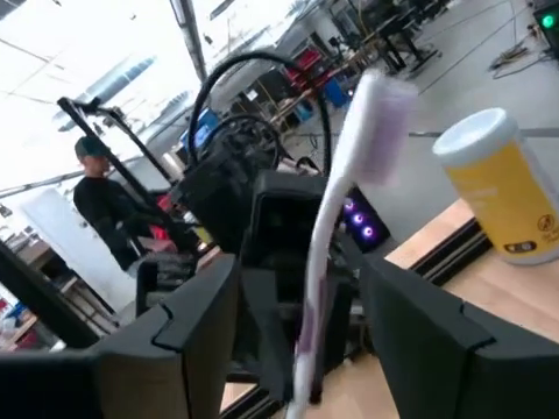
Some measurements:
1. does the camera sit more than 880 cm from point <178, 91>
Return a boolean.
False
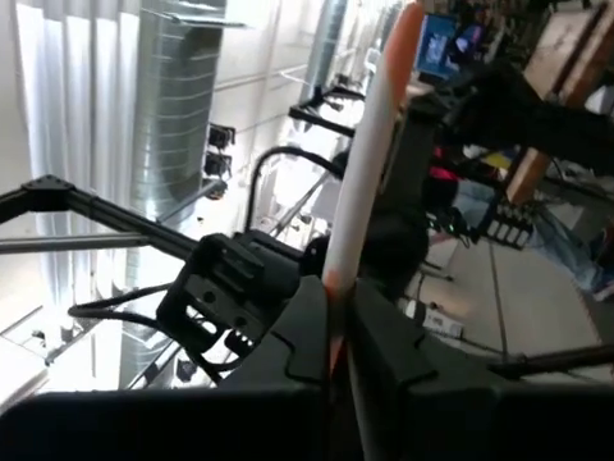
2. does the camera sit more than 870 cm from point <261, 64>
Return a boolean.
False
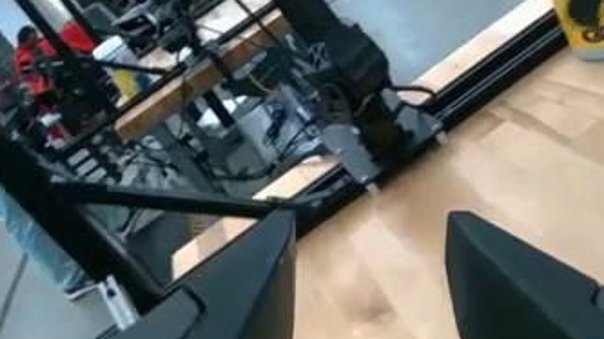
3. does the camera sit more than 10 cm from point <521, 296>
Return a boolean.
False
